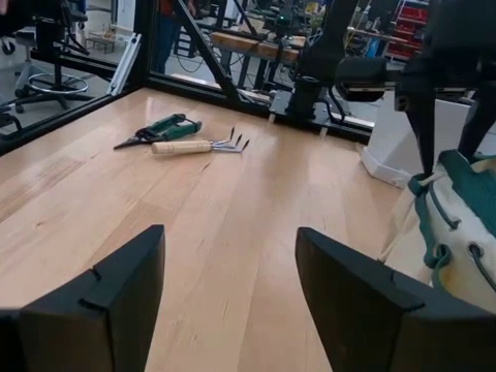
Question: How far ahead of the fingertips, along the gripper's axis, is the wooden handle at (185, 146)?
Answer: 15.0 in forward.

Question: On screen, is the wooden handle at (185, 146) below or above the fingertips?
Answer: Above.

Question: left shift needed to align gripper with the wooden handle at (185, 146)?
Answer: Yep.

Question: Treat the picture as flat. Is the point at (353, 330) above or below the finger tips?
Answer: Below.

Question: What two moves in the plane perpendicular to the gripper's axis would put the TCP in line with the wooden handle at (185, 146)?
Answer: 1.4 in left / 2.5 in down.

